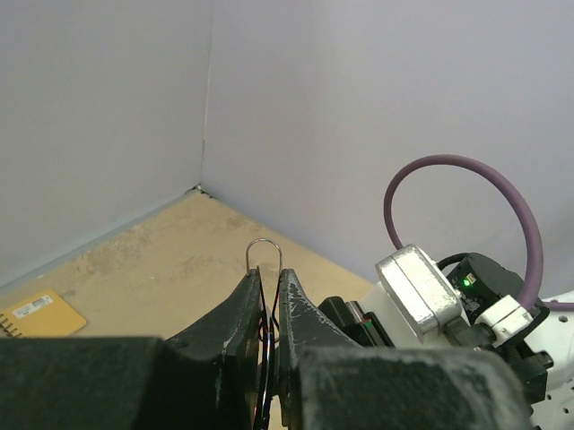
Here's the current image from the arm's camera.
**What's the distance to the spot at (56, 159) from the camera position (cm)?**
Approximately 58.2 centimetres

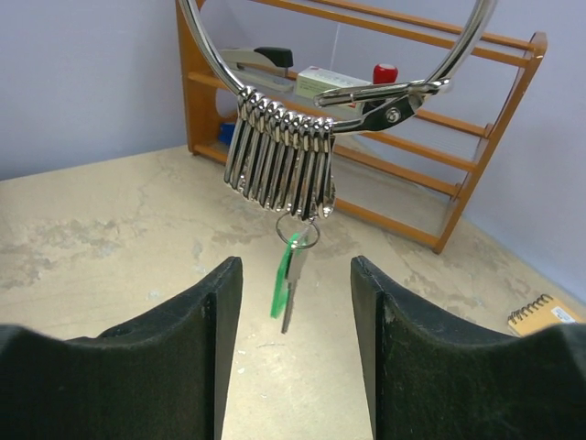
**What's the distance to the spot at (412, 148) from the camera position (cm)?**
Approximately 49.1 centimetres

